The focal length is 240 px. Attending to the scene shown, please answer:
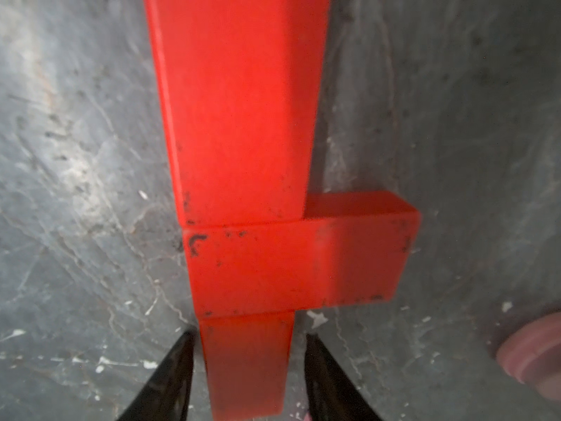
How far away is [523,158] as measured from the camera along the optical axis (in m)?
0.086

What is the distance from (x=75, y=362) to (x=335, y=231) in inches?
4.48

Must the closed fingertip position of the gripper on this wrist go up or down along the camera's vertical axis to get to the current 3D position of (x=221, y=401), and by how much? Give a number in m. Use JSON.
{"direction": "down", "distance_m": 0.020}

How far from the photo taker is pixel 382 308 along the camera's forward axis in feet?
0.357

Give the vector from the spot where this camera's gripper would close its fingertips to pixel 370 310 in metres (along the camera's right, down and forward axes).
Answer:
(0.050, -0.010, 0.014)

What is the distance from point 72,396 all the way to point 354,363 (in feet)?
0.443

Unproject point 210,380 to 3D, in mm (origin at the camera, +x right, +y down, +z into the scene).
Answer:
(-26, 58, 84)

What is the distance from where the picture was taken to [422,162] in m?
0.078

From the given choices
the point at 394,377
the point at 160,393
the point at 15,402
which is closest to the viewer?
the point at 160,393

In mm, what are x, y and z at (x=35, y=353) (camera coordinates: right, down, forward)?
(-96, 52, 81)

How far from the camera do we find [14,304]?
0.069 m

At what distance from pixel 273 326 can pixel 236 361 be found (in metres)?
0.020

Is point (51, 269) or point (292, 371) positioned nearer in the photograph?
point (51, 269)

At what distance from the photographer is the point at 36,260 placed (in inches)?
2.53

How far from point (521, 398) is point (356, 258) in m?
0.212

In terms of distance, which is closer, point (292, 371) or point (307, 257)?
point (307, 257)

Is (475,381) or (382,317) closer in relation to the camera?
(382,317)

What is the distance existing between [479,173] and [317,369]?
79 mm

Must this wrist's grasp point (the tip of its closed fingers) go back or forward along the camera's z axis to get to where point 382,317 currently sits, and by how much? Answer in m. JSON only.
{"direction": "forward", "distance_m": 0.018}

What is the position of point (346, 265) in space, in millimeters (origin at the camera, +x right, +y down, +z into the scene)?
(18, 14, 69)

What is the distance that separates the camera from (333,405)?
66 mm

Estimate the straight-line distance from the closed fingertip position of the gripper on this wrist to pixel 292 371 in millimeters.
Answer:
38

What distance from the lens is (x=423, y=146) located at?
0.248 ft

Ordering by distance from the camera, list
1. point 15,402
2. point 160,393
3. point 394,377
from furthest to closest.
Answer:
point 394,377 → point 15,402 → point 160,393

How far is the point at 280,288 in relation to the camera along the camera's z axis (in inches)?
2.67

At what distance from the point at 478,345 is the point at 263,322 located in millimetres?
131

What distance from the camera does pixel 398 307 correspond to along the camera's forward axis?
0.111 metres
